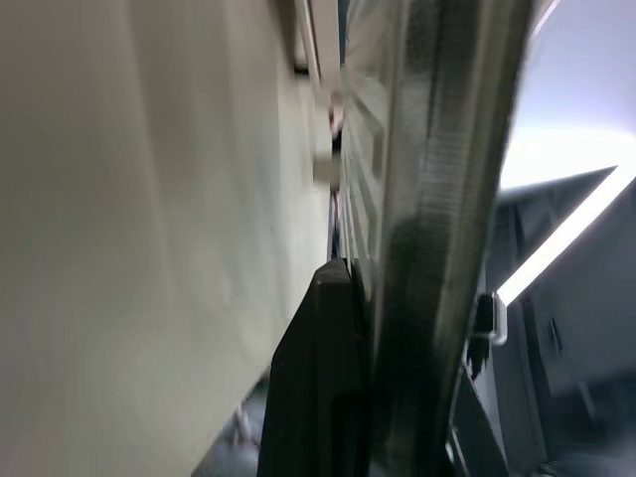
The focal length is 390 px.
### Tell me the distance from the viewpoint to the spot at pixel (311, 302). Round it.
Its depth is about 3 in.

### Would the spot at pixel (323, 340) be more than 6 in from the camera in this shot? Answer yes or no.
no

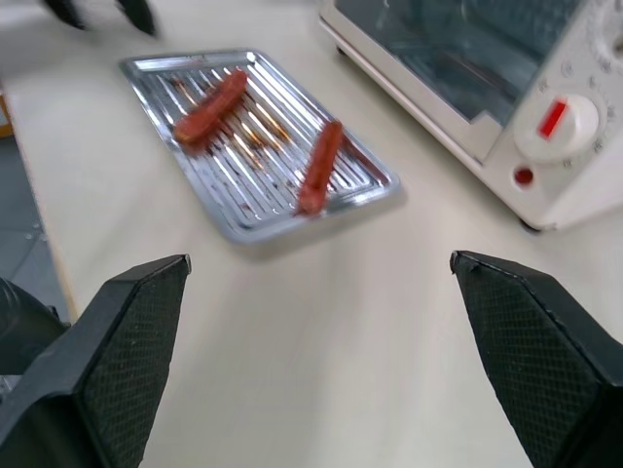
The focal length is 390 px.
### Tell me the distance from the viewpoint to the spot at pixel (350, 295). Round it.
Its depth is about 9 in.

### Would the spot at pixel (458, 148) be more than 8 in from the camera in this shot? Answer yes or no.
yes

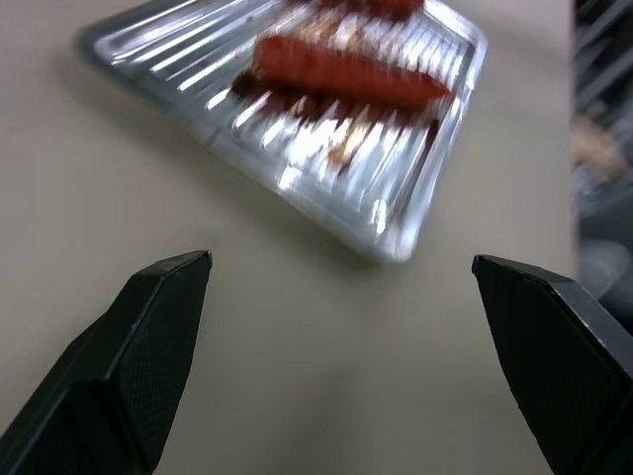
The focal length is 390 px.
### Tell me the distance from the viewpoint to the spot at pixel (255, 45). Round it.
Its depth is about 7 in.

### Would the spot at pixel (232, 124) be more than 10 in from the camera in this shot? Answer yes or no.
no

